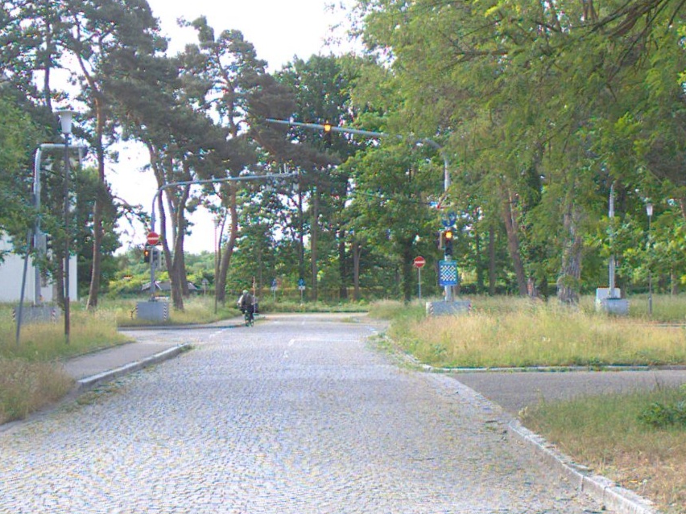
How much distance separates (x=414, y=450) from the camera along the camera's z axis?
1258 cm

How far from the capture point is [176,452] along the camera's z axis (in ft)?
40.8

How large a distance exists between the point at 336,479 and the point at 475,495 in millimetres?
1273

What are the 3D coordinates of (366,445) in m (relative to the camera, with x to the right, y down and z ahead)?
(0.24, 1.81, 13.07)

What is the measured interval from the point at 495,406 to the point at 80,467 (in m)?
8.03

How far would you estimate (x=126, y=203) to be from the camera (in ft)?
221

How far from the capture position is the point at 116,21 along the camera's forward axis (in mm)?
63044

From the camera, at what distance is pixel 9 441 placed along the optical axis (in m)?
14.5

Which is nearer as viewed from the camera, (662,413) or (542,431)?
(662,413)

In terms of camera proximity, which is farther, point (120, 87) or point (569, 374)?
point (120, 87)

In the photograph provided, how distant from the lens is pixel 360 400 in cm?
1820

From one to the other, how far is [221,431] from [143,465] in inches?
108

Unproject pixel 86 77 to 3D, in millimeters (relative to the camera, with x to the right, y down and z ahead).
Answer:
(-13412, -8923, 68182)

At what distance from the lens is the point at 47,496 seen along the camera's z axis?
32.6ft

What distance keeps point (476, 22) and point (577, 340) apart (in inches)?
525

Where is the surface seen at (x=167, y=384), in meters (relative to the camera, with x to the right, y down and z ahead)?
(-2.92, 2.03, 21.53)

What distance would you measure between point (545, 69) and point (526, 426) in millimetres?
4544

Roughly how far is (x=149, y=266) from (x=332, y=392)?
48.0m

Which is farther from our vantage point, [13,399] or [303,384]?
[303,384]

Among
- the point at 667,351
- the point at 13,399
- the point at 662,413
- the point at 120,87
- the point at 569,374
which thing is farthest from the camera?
the point at 120,87

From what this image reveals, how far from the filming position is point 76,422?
16.0 meters

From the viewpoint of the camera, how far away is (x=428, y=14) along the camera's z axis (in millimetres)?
15656

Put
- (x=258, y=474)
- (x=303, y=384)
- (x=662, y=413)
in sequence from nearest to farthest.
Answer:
1. (x=258, y=474)
2. (x=662, y=413)
3. (x=303, y=384)
